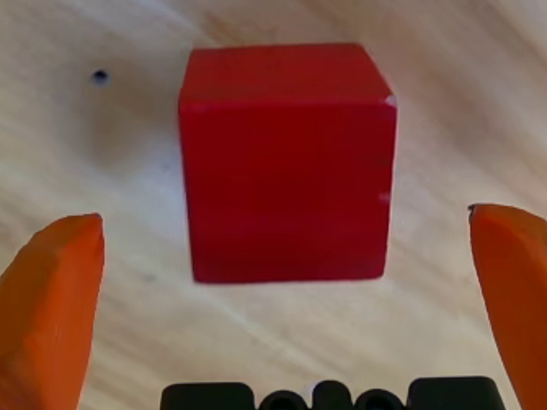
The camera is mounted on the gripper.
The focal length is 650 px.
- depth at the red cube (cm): 12
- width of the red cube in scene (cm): 4
